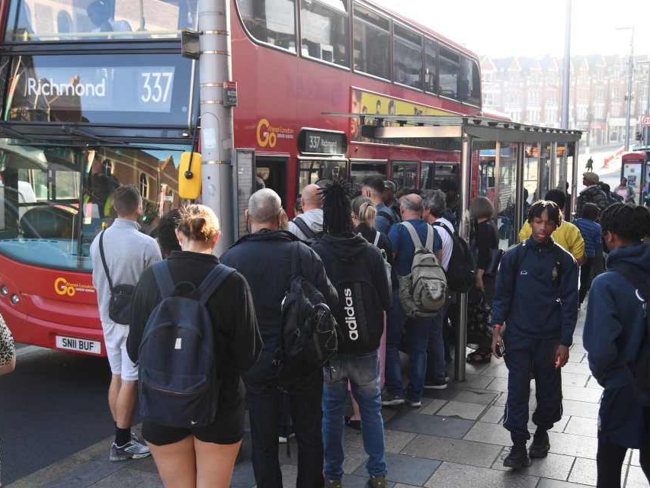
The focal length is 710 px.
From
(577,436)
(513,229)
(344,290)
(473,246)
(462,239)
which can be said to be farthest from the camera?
(513,229)

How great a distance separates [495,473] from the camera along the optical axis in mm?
4632

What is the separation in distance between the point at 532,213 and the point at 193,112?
120 inches

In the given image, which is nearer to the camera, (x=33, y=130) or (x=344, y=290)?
(x=344, y=290)

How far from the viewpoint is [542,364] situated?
4673mm

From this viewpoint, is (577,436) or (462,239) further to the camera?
(462,239)

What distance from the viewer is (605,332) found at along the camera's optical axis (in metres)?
3.42

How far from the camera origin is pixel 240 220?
5.73 m

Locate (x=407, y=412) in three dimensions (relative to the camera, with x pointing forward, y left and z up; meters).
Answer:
(5.89, -0.68, -1.40)

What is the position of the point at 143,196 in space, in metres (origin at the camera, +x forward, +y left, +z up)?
(6.42, 1.64, 0.43)

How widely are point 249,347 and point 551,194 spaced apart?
210 inches

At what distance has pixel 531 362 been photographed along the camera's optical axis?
473 cm

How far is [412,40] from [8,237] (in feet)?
21.2

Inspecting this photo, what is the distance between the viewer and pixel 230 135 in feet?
18.2

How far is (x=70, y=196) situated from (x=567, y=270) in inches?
175

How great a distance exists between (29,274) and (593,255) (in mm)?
6887

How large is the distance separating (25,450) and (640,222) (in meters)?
4.45

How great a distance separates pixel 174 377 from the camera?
2.95 meters

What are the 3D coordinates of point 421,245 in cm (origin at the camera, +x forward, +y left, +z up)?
(581, -79, -2)

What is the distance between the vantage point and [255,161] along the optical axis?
6371 millimetres

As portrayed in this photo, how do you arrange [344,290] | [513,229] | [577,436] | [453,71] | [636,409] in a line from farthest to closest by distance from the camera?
[453,71] → [513,229] → [577,436] → [344,290] → [636,409]

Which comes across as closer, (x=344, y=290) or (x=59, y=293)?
(x=344, y=290)

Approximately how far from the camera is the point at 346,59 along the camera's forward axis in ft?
28.3
